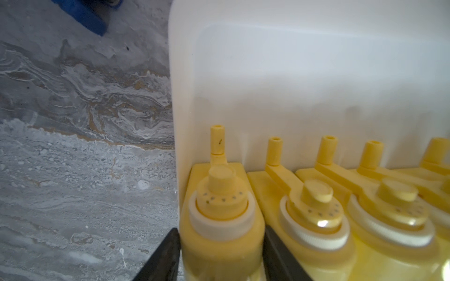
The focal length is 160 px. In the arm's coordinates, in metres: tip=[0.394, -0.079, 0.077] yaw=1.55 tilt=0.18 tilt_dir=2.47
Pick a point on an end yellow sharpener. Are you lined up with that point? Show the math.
End yellow sharpener: at (223, 213)
Where the gripper would land: (214, 179)
Offset right in the picture ≈ -0.001 m
Offset up in the picture ≈ 0.029 m, ignoring height (the point only appears below the landing spot because of the viewpoint)
Picture right, in the arm's axes = (cos(yaw), sin(yaw)) = (cos(1.55), sin(1.55)) = (0.021, 1.000)
Picture up, in the arm's axes = (-sin(yaw), cos(yaw)) = (-1.000, 0.021)
Move = offset right · picture right + offset up · picture up = -0.001 · (0.021, 1.000) + 0.029 · (-1.000, 0.021) = (-0.029, 0.000) m
Target = tip + move = (0.394, -0.079) + (-0.029, 0.000) = (0.365, -0.079) m
Length of the move = √((-0.029)² + 0.000²) = 0.029 m
Lined up (within 0.02 m)? 0.029 ≥ 0.02, so no
